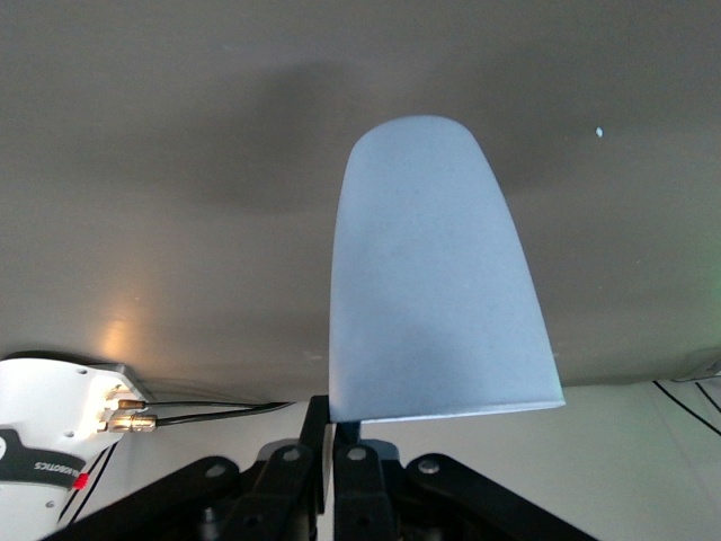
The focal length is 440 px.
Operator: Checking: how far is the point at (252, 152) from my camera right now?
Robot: 29 cm
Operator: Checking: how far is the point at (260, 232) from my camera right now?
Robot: 36 cm
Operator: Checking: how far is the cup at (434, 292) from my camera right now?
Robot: 14 cm
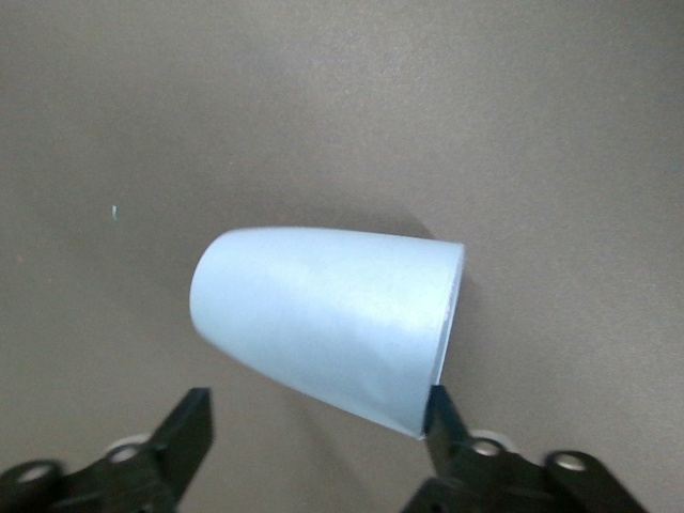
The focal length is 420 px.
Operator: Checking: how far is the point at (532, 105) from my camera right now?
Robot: 19 cm
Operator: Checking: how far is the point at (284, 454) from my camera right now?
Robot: 23 cm
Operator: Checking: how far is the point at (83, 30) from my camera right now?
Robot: 24 cm
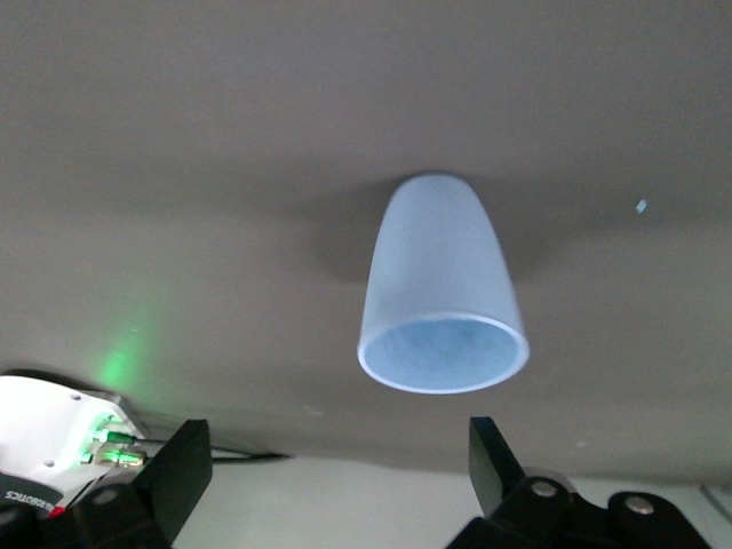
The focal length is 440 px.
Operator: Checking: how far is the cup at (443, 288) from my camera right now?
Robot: 18 cm
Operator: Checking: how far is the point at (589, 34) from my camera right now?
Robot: 19 cm
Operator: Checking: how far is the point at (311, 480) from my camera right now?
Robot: 71 cm
